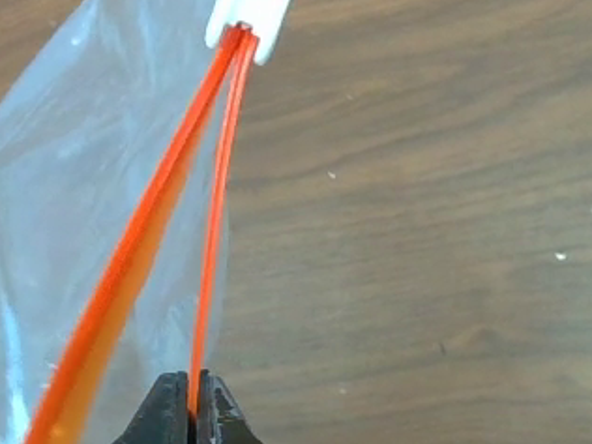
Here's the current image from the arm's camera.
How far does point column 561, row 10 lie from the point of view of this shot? Estimated at 332 mm.
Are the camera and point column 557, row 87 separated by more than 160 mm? Yes
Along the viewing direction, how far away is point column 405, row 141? Roughly 346 mm from the viewpoint.
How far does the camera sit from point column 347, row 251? Close to 347 mm.
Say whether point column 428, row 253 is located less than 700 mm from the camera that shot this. Yes
